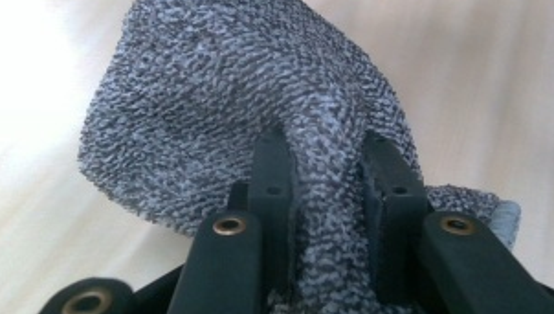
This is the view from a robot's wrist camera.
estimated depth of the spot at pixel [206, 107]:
4 in
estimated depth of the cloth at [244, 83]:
4 in
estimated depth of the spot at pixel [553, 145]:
8 in
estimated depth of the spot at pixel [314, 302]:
3 in
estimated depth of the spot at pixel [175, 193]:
4 in
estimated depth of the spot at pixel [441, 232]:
3 in
